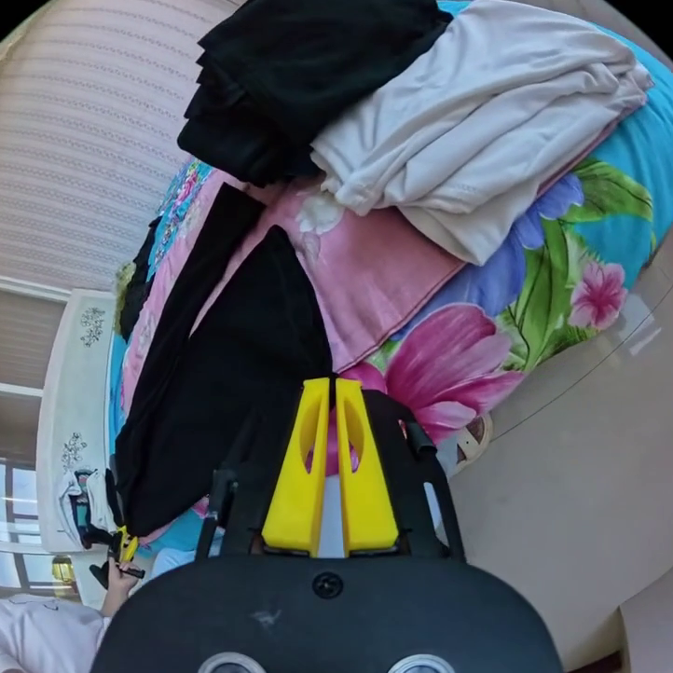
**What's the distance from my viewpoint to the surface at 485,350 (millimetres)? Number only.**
206

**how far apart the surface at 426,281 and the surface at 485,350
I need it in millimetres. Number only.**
78

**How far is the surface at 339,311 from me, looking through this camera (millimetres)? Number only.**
262

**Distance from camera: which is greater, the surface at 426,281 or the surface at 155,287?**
surface at 155,287

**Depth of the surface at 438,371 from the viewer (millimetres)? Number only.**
220

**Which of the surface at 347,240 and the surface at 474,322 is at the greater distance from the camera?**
surface at 347,240

